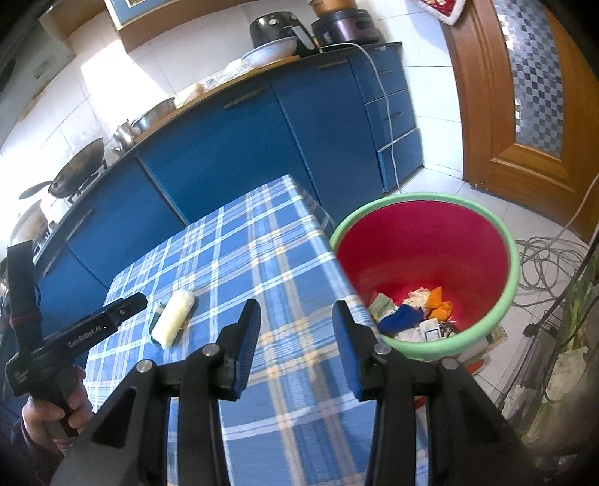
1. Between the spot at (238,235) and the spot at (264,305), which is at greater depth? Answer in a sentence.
Between the spot at (238,235) and the spot at (264,305), the object deeper in the scene is the spot at (238,235).
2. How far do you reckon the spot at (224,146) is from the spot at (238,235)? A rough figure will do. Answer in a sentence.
In the real scene, the spot at (224,146) and the spot at (238,235) are separated by 0.41 metres, point to point.
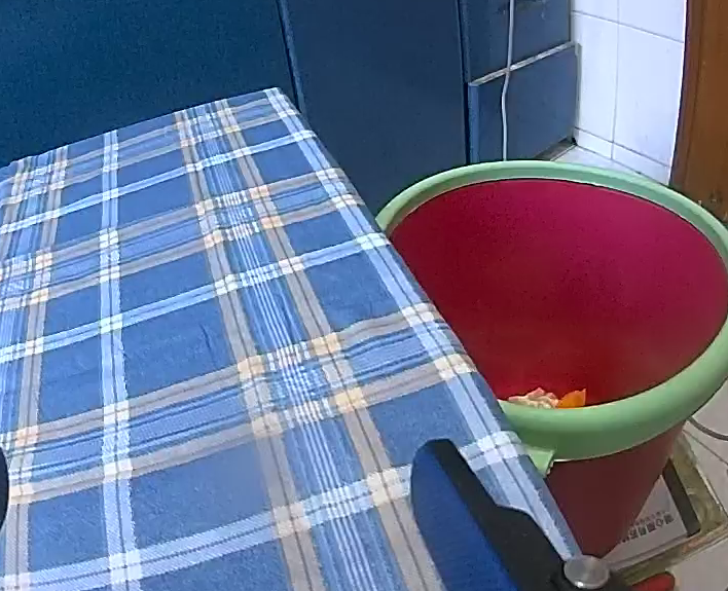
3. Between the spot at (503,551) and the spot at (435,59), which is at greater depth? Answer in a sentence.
Between the spot at (503,551) and the spot at (435,59), the object deeper in the scene is the spot at (435,59).
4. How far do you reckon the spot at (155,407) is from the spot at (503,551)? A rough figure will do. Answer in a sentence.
In the real scene, the spot at (155,407) and the spot at (503,551) are separated by 0.23 metres, point to point.
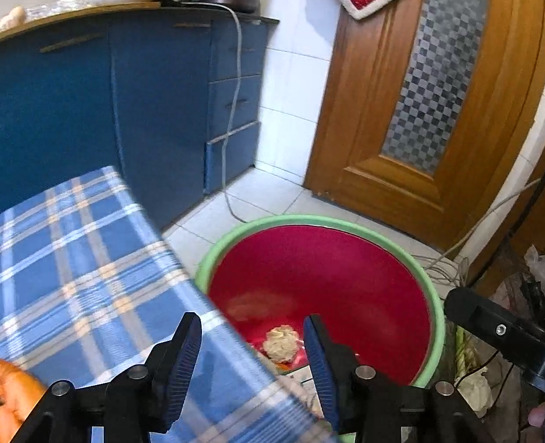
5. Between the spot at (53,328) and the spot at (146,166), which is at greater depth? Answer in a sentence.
Between the spot at (53,328) and the spot at (146,166), the object deeper in the scene is the spot at (146,166).
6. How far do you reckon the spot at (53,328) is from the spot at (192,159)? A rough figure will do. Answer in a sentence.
In the real scene, the spot at (53,328) and the spot at (192,159) are separated by 0.88 metres, point to point.
